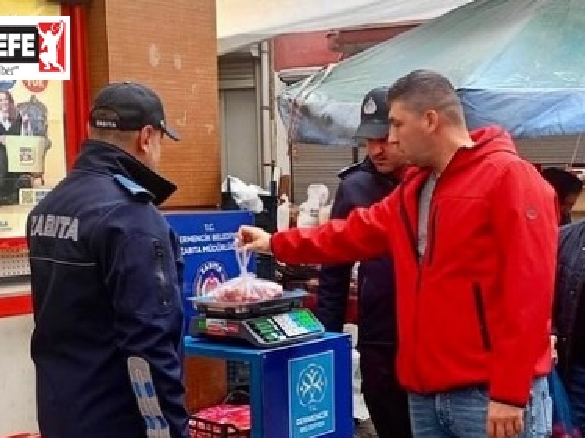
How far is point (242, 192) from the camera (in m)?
6.309
